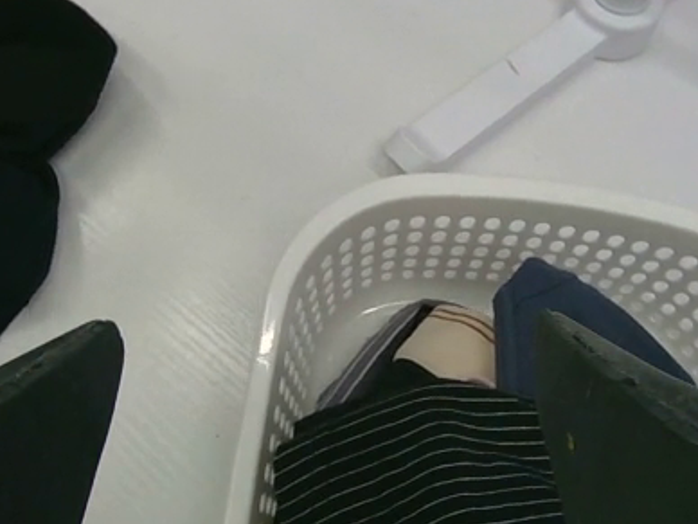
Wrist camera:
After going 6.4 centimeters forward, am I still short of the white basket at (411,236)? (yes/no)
Yes
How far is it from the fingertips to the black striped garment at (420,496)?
9.8 centimeters
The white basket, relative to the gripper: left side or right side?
Right
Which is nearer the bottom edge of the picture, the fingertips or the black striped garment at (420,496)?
The black striped garment at (420,496)
